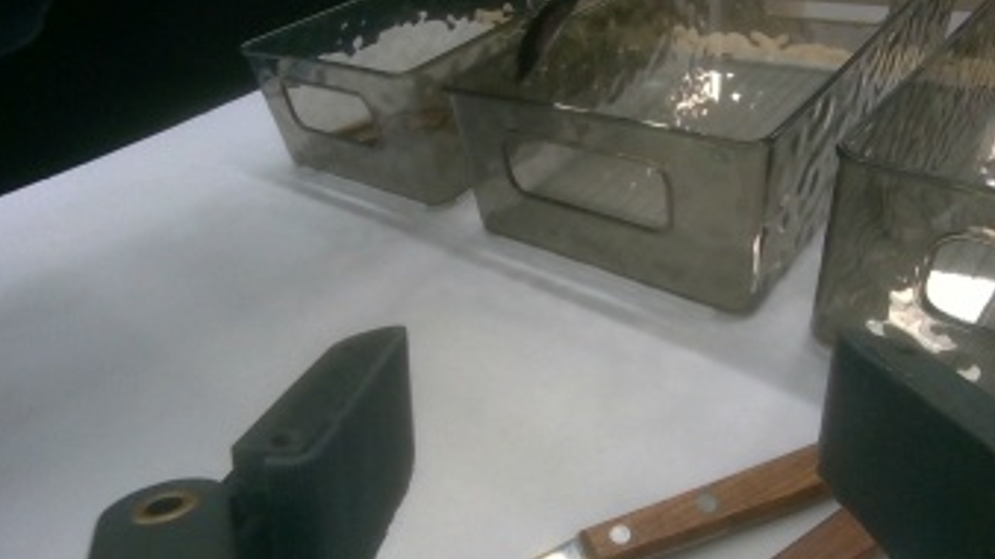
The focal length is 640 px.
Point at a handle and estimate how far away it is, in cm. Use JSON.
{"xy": [760, 492], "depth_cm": 18.6}
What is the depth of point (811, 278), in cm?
26.9
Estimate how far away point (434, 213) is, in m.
0.353
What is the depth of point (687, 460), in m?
0.211
